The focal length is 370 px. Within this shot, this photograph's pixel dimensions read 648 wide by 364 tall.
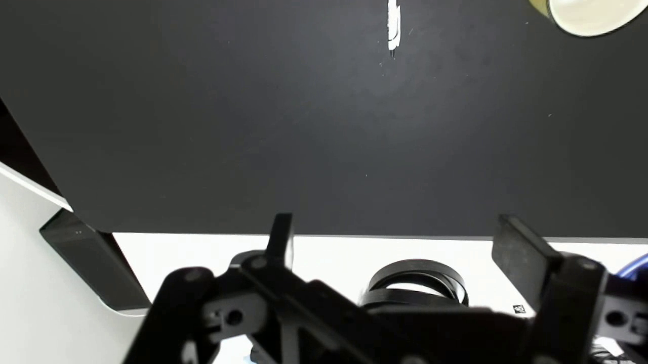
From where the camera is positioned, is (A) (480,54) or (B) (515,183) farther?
(B) (515,183)

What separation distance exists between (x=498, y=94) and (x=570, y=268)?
0.42m

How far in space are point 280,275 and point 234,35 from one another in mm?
438

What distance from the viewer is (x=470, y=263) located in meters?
0.68

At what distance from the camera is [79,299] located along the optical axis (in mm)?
1331

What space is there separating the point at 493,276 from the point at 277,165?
1.490 ft

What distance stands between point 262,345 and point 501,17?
45.6cm

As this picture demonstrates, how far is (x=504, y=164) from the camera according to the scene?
54.5cm

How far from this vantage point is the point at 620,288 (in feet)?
0.37

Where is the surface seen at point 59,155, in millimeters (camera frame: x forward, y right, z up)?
(631, -452, 48)

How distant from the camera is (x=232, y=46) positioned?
48.4cm

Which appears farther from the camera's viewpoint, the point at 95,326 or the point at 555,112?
the point at 95,326

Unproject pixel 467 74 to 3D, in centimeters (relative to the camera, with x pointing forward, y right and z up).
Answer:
(47.2, 17.9, 14.0)

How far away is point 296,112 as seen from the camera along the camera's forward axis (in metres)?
0.53

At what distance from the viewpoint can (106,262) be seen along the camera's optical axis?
1280mm

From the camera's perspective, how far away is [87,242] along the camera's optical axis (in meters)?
1.22

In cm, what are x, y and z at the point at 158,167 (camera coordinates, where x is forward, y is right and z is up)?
(62.2, -28.0, 2.9)

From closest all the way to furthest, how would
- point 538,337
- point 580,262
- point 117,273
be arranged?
point 538,337, point 580,262, point 117,273

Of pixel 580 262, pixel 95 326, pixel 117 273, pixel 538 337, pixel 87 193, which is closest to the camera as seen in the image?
pixel 538 337

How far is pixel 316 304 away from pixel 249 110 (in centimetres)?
48.1

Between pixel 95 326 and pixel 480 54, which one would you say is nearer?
pixel 480 54

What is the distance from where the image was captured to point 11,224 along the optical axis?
108.2 centimetres

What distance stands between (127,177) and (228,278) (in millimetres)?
617
